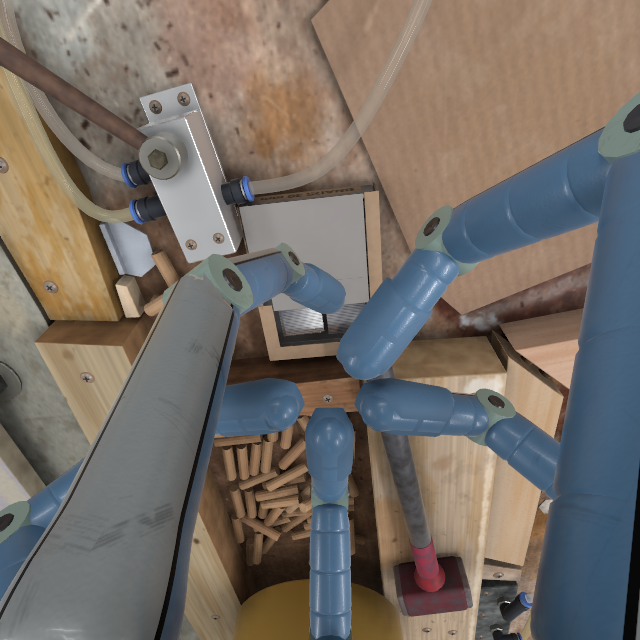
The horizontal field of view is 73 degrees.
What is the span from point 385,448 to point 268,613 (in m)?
0.246

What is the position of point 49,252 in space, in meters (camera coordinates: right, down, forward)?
(-0.180, -0.045, 0.289)

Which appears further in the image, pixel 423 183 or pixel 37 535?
pixel 423 183

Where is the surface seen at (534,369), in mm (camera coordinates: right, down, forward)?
(166, 38, 337)

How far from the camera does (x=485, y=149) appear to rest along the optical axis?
0.268 metres

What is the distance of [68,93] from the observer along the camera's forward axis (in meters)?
0.207

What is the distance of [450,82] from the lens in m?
0.249

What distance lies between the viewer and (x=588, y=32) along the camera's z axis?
236mm

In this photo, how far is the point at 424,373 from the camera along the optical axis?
31.3cm

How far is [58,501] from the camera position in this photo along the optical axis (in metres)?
0.113

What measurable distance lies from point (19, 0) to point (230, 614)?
572 millimetres

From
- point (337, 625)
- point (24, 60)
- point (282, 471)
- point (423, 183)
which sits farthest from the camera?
point (282, 471)

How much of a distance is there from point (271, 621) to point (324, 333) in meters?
0.300

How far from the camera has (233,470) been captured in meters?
0.423

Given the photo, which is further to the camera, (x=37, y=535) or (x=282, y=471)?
(x=282, y=471)

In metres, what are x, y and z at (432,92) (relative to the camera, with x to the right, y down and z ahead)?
(0.065, -0.132, 0.252)

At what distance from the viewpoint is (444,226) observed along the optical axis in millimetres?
99

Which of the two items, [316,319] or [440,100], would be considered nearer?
[440,100]

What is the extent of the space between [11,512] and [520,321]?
0.328m

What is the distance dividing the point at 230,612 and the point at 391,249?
17.65 inches

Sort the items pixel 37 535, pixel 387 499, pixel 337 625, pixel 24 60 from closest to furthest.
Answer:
1. pixel 37 535
2. pixel 337 625
3. pixel 24 60
4. pixel 387 499

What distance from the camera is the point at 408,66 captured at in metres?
0.245

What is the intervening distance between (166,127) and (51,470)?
1.102 ft
